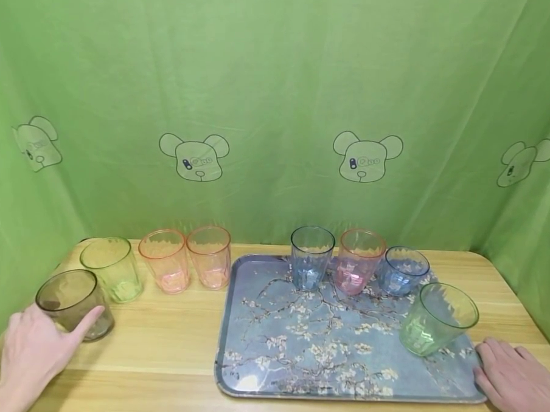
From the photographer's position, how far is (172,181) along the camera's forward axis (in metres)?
0.583

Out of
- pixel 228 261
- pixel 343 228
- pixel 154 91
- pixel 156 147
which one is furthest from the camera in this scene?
pixel 343 228

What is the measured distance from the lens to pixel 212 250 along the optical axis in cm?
60.2

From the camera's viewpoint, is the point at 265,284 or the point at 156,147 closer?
the point at 156,147

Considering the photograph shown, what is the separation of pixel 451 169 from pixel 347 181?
0.640 feet

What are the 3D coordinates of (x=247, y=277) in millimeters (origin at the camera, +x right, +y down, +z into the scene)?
(-59, 173, 645)

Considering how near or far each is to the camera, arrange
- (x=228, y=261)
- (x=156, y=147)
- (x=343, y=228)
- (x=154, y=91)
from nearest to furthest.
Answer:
1. (x=154, y=91)
2. (x=156, y=147)
3. (x=228, y=261)
4. (x=343, y=228)

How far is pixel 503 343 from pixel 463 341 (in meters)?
0.063

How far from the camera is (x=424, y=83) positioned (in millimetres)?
444

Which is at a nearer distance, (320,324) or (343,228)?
(320,324)

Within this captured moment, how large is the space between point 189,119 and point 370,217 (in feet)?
1.433

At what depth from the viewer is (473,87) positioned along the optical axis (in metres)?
0.452

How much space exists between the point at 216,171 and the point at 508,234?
0.673m

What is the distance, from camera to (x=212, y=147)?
1.740 ft

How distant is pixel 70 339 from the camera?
1.431 feet

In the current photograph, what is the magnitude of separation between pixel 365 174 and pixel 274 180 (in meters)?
0.179

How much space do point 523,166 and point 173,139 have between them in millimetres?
686

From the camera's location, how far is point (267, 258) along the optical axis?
689mm

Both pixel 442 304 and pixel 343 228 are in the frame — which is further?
pixel 343 228

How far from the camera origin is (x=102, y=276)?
526 mm

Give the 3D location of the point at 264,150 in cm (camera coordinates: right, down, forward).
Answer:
(-1.9, -11.4, 54.4)

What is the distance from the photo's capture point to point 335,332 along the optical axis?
546mm

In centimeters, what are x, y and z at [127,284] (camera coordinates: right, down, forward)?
(-28.0, 16.7, 56.3)
